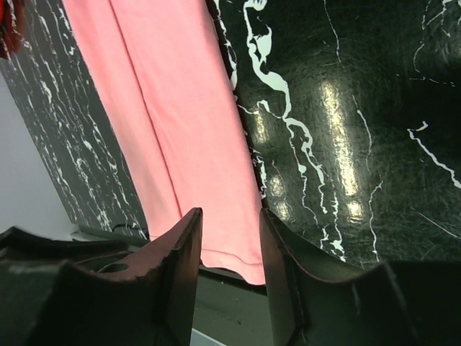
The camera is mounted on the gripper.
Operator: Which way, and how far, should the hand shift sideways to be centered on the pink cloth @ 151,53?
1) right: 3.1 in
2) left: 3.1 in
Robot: 2
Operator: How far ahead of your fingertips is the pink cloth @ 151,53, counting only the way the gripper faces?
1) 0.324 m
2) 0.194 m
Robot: 2
